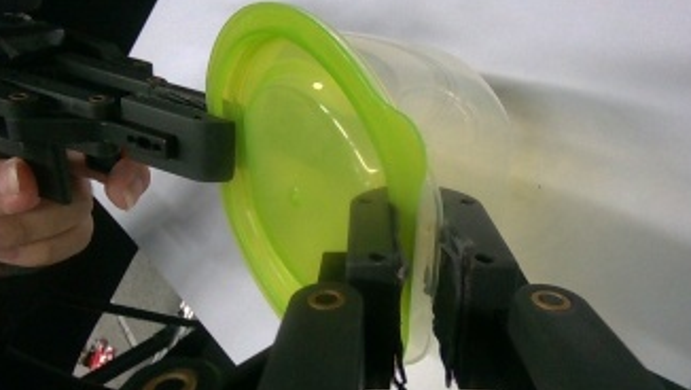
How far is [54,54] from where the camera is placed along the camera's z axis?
20.1 cm

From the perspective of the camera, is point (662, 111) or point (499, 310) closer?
point (499, 310)

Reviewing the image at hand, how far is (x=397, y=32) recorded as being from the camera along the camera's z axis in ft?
0.772

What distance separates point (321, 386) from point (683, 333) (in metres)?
0.116

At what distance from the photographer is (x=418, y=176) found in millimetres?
93

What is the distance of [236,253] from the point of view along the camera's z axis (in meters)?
0.263

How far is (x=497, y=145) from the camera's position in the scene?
0.169m

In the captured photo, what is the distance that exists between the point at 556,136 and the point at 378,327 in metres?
0.119

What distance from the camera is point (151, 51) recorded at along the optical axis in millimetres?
463

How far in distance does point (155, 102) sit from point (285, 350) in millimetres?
138

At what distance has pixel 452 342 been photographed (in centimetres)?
7.6

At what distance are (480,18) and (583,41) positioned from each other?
0.166 ft

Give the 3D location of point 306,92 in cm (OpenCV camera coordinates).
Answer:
(-1.1, -2.9, 13.0)

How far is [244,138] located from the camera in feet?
0.563

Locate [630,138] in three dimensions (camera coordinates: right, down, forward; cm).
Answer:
(9.2, -1.8, 14.5)

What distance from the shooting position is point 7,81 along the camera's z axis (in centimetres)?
16.8

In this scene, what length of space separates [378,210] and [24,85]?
0.146 meters

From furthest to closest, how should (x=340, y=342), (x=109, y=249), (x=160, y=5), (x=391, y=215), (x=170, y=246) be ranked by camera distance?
(x=109, y=249), (x=160, y=5), (x=170, y=246), (x=391, y=215), (x=340, y=342)

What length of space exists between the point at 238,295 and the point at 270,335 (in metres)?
0.036

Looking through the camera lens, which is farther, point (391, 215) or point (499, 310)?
point (391, 215)

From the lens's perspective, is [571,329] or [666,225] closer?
[571,329]

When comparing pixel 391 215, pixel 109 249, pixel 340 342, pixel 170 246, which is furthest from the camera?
pixel 109 249

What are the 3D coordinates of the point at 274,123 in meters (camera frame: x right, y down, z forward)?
(-0.023, -0.023, 0.151)
